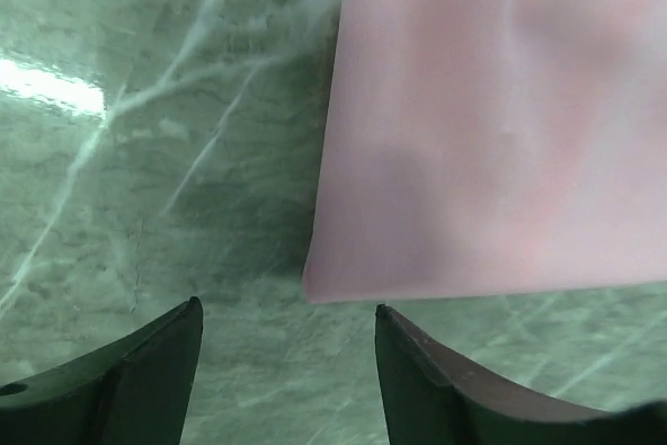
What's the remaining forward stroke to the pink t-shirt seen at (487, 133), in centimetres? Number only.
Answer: 4.9
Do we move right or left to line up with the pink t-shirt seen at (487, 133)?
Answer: right
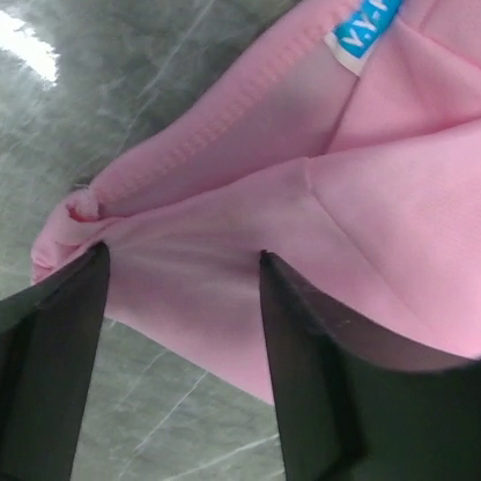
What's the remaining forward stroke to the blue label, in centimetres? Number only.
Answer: 3.3
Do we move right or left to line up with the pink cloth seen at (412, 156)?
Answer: right
